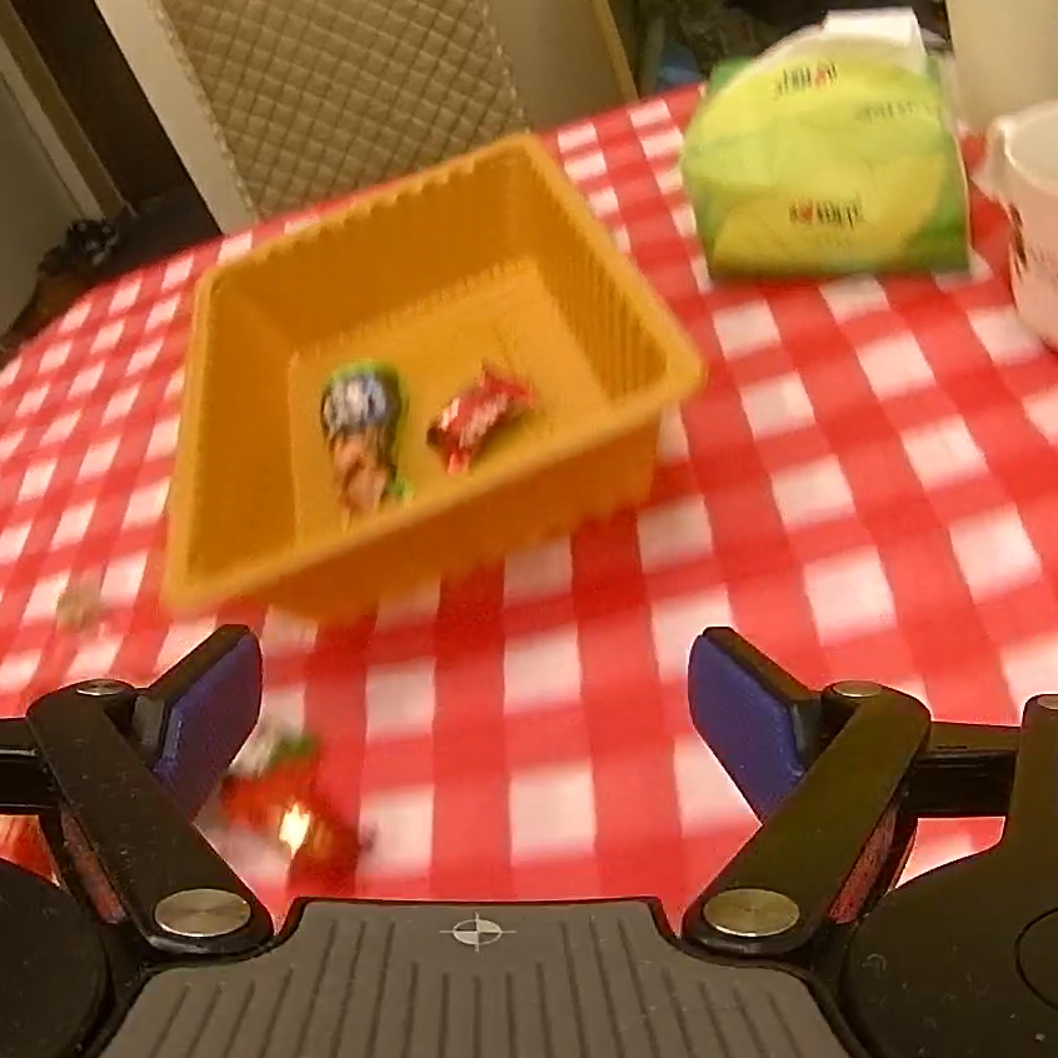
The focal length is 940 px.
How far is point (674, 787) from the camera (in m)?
0.276
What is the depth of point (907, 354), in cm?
37.5
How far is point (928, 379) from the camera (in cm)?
36.0
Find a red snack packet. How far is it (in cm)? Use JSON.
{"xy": [475, 414], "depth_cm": 42.9}
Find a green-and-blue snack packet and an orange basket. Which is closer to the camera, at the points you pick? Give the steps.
Green-and-blue snack packet: pixel (363, 430), depth ≈ 44.3 cm
Orange basket: pixel (642, 330), depth ≈ 36.0 cm
Compare the depths: 36.0 < 44.3
Closer: orange basket
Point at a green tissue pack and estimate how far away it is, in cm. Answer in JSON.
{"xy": [836, 168], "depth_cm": 38.8}
